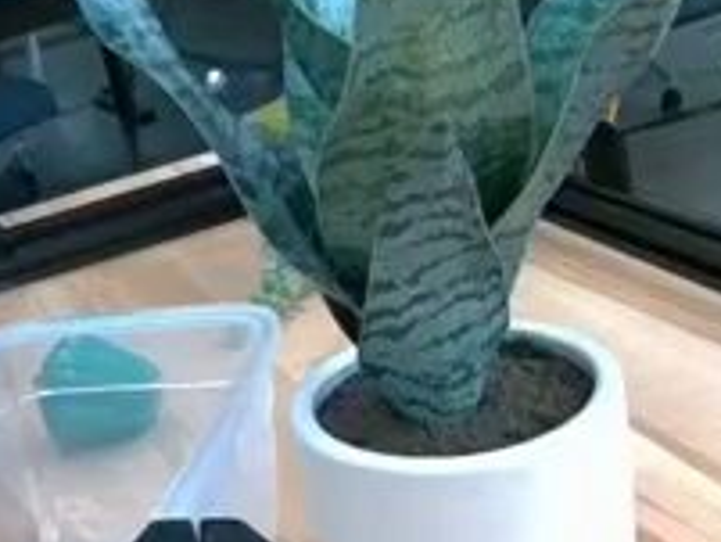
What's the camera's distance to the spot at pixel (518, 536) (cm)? It's about 33cm away.
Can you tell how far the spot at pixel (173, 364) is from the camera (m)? Roughly 0.41m.
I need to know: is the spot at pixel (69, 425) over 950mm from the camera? no
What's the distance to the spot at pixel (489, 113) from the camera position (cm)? That's 30cm.
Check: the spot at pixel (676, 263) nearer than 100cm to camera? yes
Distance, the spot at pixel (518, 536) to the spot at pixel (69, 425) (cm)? Somewhere around 18cm.
